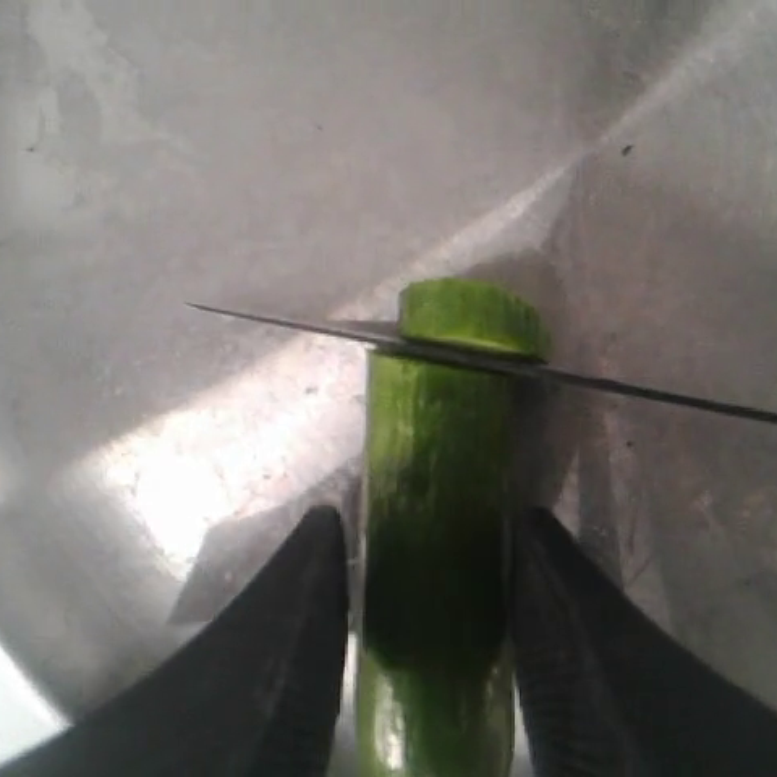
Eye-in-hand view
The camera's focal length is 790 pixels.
the vegetable seen at 436,504 gripper-relative location (meters; positive means right and down and forward):
0.001, -0.014, -0.006
